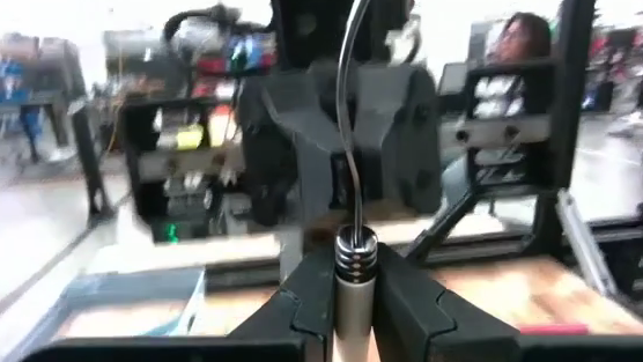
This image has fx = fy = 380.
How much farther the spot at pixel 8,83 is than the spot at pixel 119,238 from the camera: 1.8 m.
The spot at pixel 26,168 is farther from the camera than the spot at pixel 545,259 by 4.3 m.
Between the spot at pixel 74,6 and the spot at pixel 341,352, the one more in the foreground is the spot at pixel 341,352.
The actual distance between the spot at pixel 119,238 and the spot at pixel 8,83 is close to 3.4 m.
